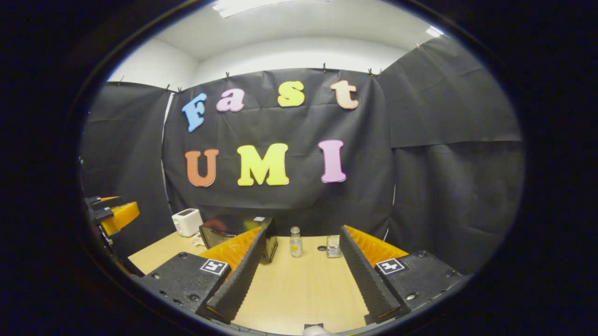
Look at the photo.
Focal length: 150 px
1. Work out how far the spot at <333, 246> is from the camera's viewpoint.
about 62.0 cm
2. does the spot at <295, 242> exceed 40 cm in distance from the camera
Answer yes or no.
yes
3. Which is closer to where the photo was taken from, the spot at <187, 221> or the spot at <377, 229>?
the spot at <187, 221>
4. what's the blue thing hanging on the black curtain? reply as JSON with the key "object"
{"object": "letter F"}
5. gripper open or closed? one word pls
open
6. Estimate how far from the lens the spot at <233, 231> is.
about 58.0 cm
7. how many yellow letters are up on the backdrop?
two, S and M
